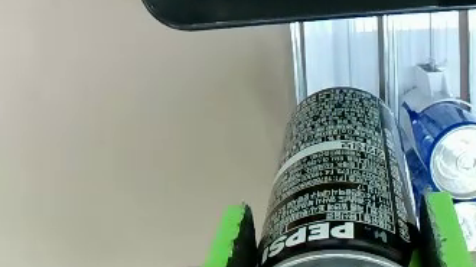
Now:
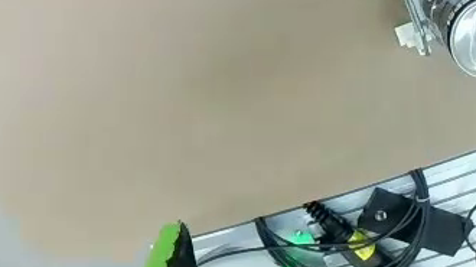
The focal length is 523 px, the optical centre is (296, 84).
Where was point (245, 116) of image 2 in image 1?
[141, 217]
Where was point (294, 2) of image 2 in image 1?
[212, 137]
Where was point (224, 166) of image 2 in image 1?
[110, 253]
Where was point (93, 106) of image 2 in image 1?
[14, 160]
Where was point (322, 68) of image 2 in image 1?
[219, 200]
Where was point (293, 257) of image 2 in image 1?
out of view
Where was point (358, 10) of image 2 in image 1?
[264, 162]
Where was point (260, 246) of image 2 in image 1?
out of view
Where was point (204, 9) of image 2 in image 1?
[134, 116]
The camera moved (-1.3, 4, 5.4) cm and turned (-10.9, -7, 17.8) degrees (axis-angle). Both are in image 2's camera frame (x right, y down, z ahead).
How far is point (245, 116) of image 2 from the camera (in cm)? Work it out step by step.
Match in image 1: (141, 217)
Lens distortion: too large to triangulate
Estimated depth ≈ 47.8 cm
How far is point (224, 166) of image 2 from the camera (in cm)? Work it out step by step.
Match in image 1: (110, 253)
Lens distortion: too large to triangulate
Estimated depth ≈ 50.1 cm
